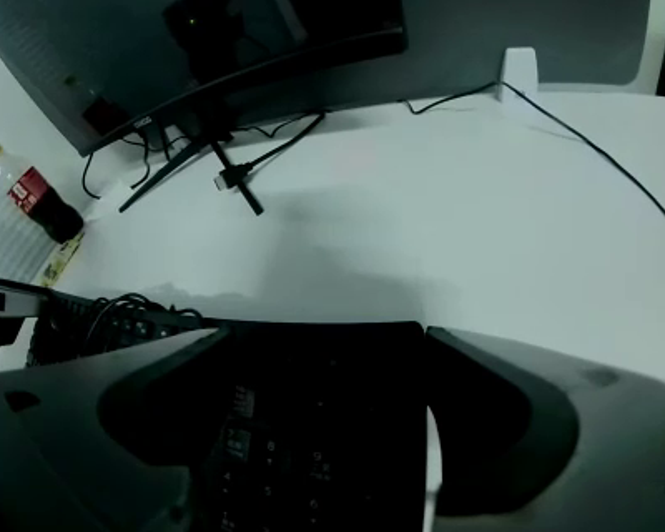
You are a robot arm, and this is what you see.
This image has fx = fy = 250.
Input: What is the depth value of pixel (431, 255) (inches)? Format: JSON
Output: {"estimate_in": 6.1}
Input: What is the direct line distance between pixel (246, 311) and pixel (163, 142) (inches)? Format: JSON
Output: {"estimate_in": 13.7}
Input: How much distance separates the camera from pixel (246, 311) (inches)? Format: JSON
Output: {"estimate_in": 6.9}
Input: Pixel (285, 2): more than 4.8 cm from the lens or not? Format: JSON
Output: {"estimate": true}
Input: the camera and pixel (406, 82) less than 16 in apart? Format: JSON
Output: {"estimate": true}
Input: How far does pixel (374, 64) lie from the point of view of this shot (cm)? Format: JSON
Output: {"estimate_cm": 22.3}
